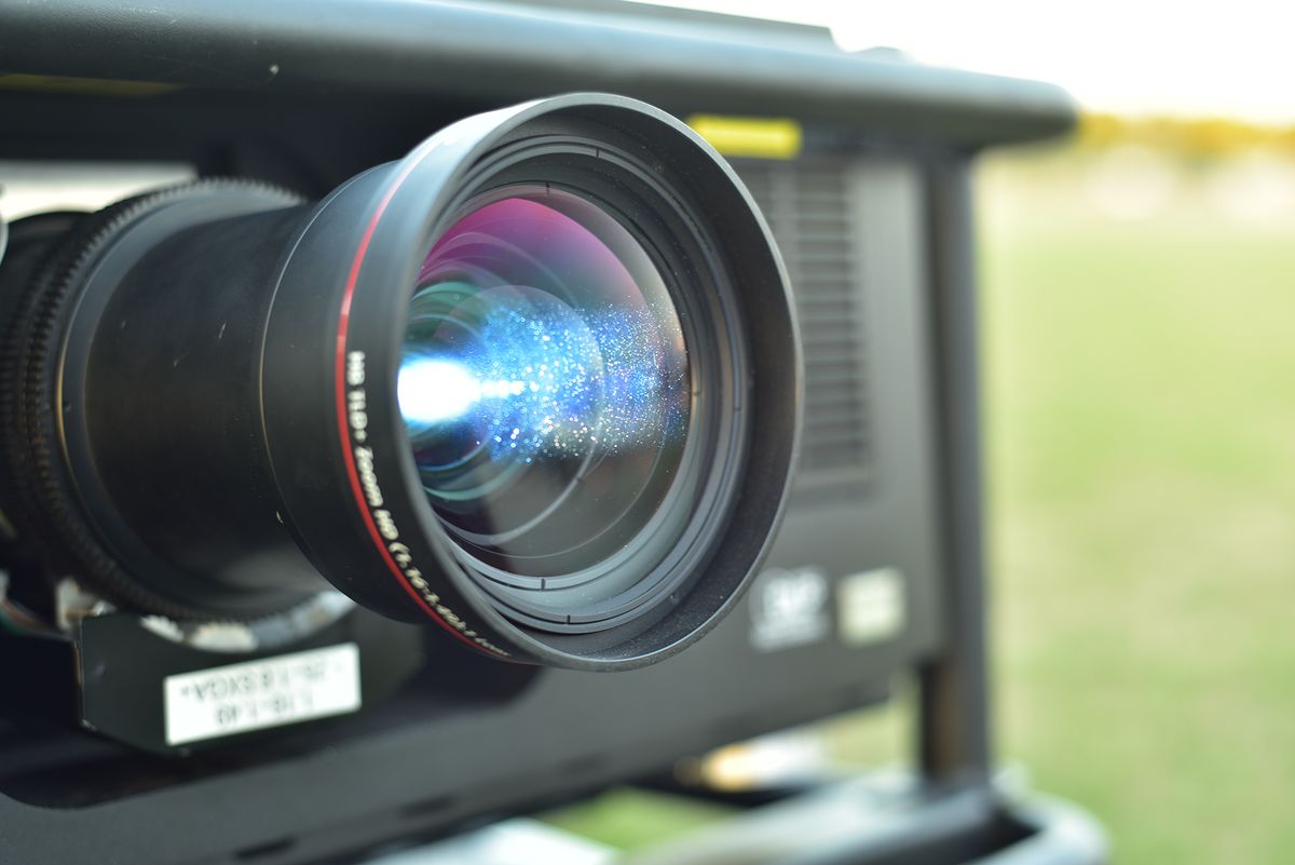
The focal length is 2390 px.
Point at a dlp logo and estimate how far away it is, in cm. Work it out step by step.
Position in the image: (789, 607)
Edge pixels: (757, 648), (820, 569)
Size in the image = sqrt((820 - 757)^2 + (648 - 569)^2) = 101 px
Actual size: about 3.8 cm
Distance = focal length * actual size / size in the image = 2390 * 3.8 / 101 = 89.9 cm
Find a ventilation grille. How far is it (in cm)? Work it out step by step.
Position in the image: (822, 308)
Edge pixels: (802, 161), (848, 485)
Size in the image = sqrt((848 - 802)^2 + (485 - 161)^2) = 327 px
Actual size: about 12.4 cm
Distance = focal length * actual size / size in the image = 2390 * 12.4 / 327 = 90.6 cm
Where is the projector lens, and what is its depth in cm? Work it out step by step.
Position in the image: (545, 391)
Edge pixels: (518, 186), (572, 581)
Size in the image = sqrt((572 - 518)^2 + (581 - 186)^2) = 399 px
Actual size: about 11.9 cm
Distance = focal length * actual size / size in the image = 2390 * 11.9 / 399 = 71.3 cm
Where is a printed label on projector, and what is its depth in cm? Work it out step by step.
Position in the image: (261, 694)
Edge pixels: (166, 715), (357, 674)
Size in the image = sqrt((357 - 166)^2 + (715 - 674)^2) = 195 px
Actual size: about 6.1 cm
Distance = focal length * actual size / size in the image = 2390 * 6.1 / 195 = 74.8 cm
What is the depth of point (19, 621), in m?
0.74
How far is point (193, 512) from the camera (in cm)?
69.8
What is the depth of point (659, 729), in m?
0.86
